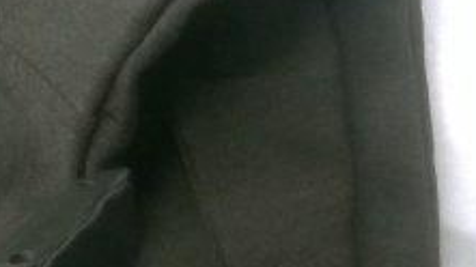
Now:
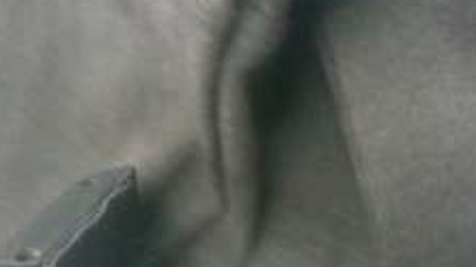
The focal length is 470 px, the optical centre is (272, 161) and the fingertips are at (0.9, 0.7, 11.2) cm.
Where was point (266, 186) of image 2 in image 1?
[132, 249]
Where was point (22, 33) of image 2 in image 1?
out of view
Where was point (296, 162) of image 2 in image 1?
[157, 231]
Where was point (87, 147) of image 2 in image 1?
out of view
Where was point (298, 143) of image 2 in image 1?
[158, 215]
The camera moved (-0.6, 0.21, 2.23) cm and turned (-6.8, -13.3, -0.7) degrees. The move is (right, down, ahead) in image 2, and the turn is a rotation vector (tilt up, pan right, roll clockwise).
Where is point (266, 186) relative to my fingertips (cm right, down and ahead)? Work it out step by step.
Same point in image 1: (132, 249)
Lens distortion: small
Without the rotation = (132, 249) rotated by (6.8, 13.3, 0.7) degrees = (246, 189)
Disparity in x = 246 - 266 = -20 px
Pixels from centre = 246 - 272 = -26 px
Depth = (focal length · move right - pixels from centre · move ahead) / disparity = (470 · (-0.6) - (-26) · 2.23) / (-20) = (-282 - (-57.98)) / (-20) = -224.02 / (-20) = 11.2 cm
Right of the camera = (x - centre x) · depth / focal length = (266 - 272) · 11.2 / 470 = -0.1 cm
Down from the camera = (y - centre y) · depth / focal length = (186 - 161) · 11.2 / 470 = 0.6 cm
From the fingertips = (right, down, depth) - fingertips = (-0.1, 0.6, 11.2) - (0.9, 0.7, 11.2) = (-1.0, -0.1, 0.0) cm
Between the fingers? yes
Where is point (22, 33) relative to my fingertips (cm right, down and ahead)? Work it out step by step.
Same point in image 1: out of view, so can't triangulate
Estimated depth ≈ 14.5 cm
Right of the camera = (x - centre x) · depth / focal length = (22 - 272) · 14.5 / 470 = -7.7 cm
Down from the camera = (y - centre y) · depth / focal length = (33 - 161) · 14.5 / 470 = -3.9 cm
From the fingertips = (right, down, depth) - fingertips = (-7.7, -3.9, 14.5) - (0.9, 0.7, 11.2) = (-8.6, -4.6, 3.3) cm
Between the fingers? no
